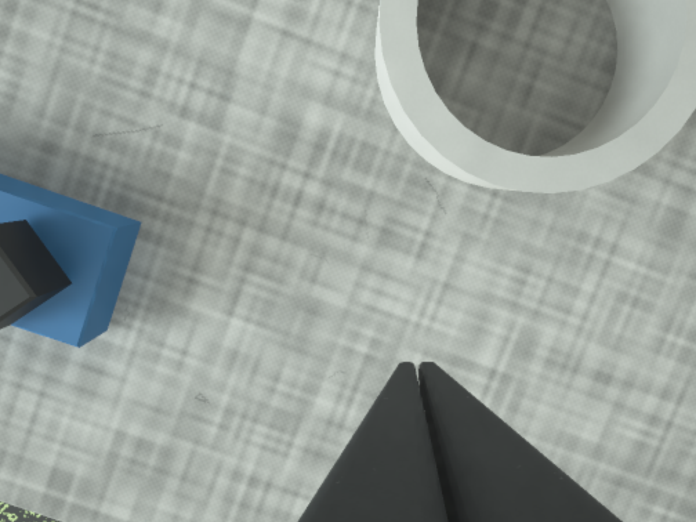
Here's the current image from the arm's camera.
The spot at column 65, row 87 sits 22.5 centimeters from the camera.
The camera is separated from the spot at column 591, row 105 by 22.3 centimeters.
The segment joining the box near column 61, row 228 and the spot at column 359, row 225 has a length of 9.9 centimeters.
From the camera's viewpoint, the closer of the box near column 61, row 228 and the spot at column 167, row 479 is the box near column 61, row 228.
Measured from the camera, the spot at column 543, row 254 is 23.0 centimeters away.
A straight line from the spot at column 374, row 304 to the spot at column 303, row 376 would be 3.8 centimeters long.
